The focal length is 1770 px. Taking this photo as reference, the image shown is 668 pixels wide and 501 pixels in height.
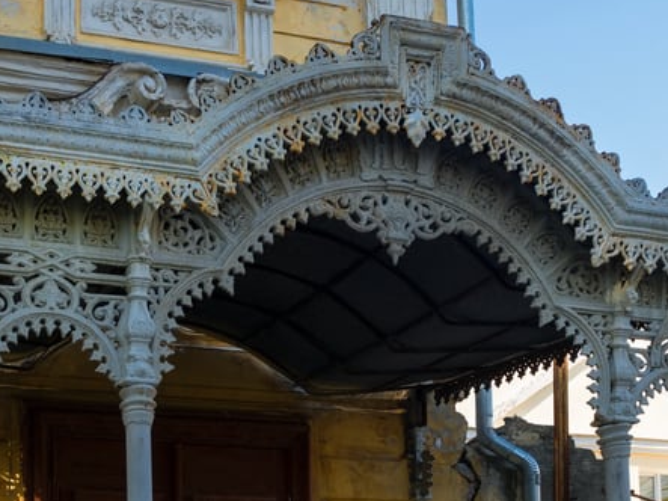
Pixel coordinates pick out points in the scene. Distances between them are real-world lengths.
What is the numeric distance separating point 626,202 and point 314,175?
5.57ft

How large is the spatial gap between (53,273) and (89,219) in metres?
0.35

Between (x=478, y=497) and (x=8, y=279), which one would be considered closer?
(x=8, y=279)

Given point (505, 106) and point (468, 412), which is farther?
point (468, 412)

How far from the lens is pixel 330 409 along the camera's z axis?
37.5 ft

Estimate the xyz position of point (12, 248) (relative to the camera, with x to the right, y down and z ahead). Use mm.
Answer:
(-1528, -11, 8401)

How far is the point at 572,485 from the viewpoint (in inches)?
497

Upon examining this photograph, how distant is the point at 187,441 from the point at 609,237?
9.83 feet

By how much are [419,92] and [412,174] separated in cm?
46

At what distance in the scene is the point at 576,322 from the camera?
964cm

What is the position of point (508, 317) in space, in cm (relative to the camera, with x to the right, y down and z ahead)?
(104, 40, 1046)

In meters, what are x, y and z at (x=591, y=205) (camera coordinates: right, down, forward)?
(1.37, -0.24, 9.38)

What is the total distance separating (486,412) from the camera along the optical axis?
12057 millimetres

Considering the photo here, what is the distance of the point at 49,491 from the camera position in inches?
400

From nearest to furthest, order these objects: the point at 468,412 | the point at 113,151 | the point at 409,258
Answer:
the point at 113,151
the point at 409,258
the point at 468,412

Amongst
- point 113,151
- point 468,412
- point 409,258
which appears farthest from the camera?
point 468,412

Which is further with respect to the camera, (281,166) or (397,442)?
(397,442)

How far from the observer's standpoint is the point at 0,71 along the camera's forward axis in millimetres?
10758

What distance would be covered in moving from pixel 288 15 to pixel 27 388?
3175 millimetres

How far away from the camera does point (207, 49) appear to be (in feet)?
37.5

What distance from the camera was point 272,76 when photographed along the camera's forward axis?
8800 mm

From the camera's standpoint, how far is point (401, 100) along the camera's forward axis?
906cm

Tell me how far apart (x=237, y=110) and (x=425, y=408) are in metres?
3.50
